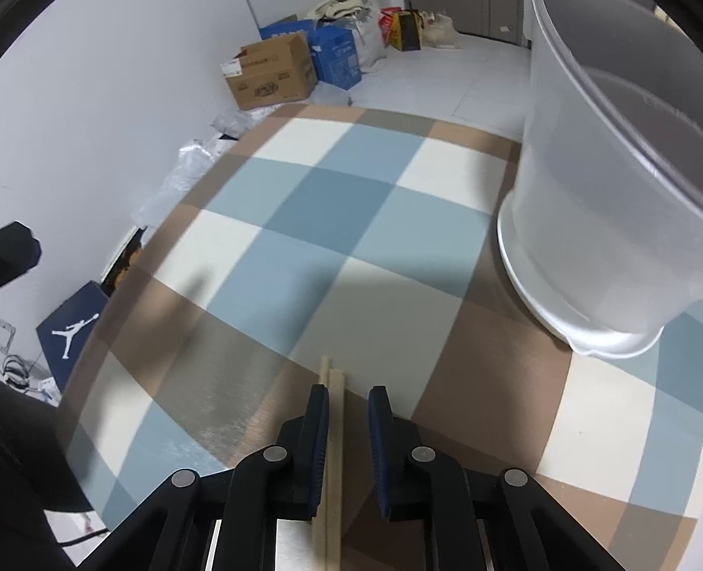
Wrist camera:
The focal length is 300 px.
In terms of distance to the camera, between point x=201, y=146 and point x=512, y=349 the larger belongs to point x=201, y=146.
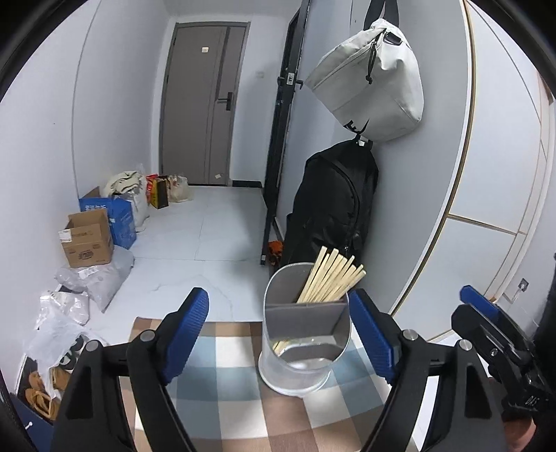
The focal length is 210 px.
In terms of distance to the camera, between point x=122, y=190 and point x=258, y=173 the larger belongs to point x=258, y=173.
